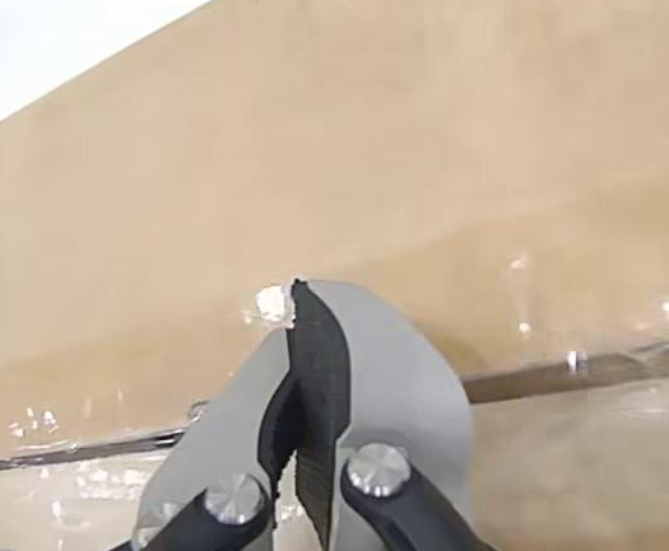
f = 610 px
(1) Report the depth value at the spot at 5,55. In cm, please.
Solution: I'd say 48.6 centimeters.
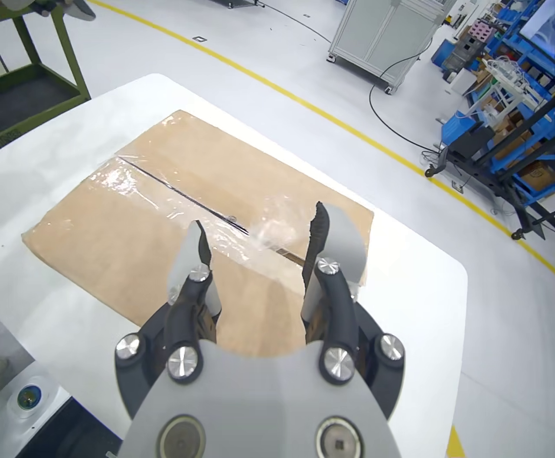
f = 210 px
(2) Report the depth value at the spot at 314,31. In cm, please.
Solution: I'd say 307.1 centimeters.
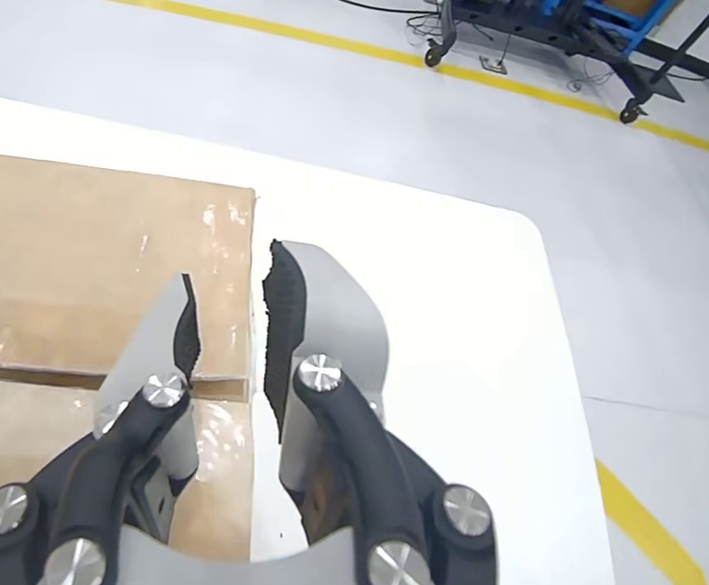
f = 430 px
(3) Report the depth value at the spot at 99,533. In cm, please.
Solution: I'd say 5.6 centimeters.
